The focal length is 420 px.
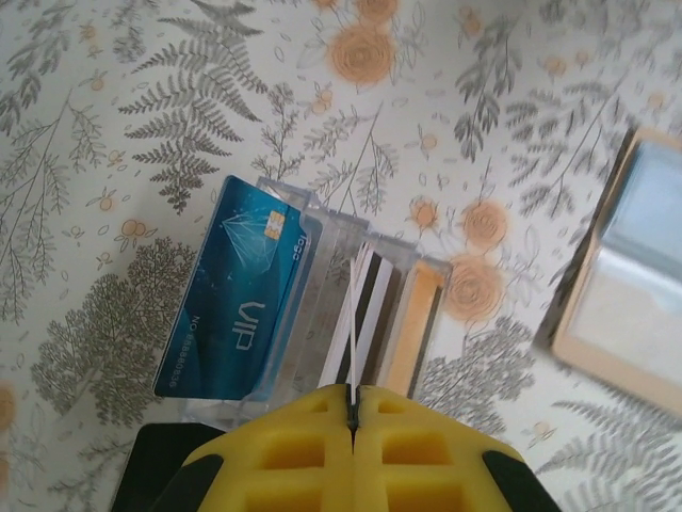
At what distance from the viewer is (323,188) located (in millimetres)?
271

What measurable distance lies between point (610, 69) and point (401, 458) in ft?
1.001

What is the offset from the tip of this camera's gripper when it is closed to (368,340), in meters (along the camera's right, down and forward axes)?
(0.010, 0.007, 0.111)

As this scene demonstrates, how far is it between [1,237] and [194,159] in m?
0.142

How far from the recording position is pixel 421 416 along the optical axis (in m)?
0.075

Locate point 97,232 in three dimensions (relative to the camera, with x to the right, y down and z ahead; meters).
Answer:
(-0.165, -0.016, 0.275)

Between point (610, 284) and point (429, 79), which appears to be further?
point (429, 79)

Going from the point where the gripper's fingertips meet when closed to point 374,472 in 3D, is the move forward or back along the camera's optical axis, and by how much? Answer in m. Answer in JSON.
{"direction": "back", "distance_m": 0.036}

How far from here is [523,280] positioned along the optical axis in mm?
255

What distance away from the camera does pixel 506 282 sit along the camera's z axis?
0.838ft

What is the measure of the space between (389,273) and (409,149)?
99mm

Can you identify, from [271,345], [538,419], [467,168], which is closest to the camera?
[271,345]

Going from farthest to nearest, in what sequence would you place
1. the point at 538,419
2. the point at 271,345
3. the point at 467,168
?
the point at 467,168
the point at 538,419
the point at 271,345

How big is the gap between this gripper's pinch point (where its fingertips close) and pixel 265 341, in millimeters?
93

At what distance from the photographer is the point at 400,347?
0.675 ft

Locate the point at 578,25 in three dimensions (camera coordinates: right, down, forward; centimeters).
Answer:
(15.8, -15.7, 27.8)

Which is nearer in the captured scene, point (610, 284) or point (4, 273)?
point (610, 284)

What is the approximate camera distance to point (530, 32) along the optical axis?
0.916 ft

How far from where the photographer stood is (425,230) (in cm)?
26.3

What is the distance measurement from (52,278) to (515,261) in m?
0.300

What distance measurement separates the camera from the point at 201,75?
288 mm

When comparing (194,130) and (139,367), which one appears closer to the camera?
(139,367)

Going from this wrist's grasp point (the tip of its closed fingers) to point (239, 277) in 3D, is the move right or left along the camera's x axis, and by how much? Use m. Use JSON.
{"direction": "left", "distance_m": 0.044}

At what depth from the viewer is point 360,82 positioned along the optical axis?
28.1 centimetres

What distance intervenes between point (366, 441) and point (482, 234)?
8.50 inches

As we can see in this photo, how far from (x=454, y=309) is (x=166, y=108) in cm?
23.6

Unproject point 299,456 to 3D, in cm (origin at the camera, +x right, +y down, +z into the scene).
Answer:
(-0.8, 3.4, 7.1)
